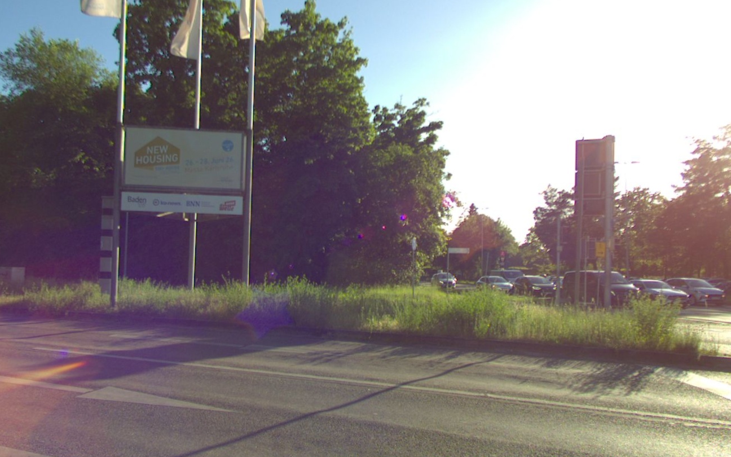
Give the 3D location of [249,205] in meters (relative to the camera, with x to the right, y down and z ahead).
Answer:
(-2.95, -0.58, 14.00)

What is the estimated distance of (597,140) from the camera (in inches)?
1045

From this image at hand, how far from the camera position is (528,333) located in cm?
984

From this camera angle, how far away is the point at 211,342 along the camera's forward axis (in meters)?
9.53

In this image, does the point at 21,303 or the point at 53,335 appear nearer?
the point at 53,335

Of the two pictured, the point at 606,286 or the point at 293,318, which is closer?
the point at 293,318

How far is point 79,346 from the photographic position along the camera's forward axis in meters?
8.82

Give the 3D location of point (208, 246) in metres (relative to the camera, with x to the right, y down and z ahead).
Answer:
(-9.05, 0.98, 31.67)

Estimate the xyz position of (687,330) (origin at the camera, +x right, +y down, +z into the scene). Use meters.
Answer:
(4.98, 1.56, 9.32)

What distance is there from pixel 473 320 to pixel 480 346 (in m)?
0.95

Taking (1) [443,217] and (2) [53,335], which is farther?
(1) [443,217]

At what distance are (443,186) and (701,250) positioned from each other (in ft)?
189

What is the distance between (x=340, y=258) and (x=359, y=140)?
6657mm

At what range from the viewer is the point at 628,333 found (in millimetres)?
9606

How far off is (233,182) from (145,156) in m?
2.25

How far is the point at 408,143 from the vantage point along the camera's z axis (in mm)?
39292

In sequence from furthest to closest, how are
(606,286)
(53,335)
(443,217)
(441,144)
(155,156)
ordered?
(441,144) > (443,217) > (606,286) > (155,156) > (53,335)

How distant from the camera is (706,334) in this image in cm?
886

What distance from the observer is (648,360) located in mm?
8890

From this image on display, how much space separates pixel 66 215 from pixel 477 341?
110 ft

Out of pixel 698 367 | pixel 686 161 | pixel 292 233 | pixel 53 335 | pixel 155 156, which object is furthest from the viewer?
pixel 686 161

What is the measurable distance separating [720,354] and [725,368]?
0.23 meters

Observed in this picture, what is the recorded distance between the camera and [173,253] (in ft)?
107
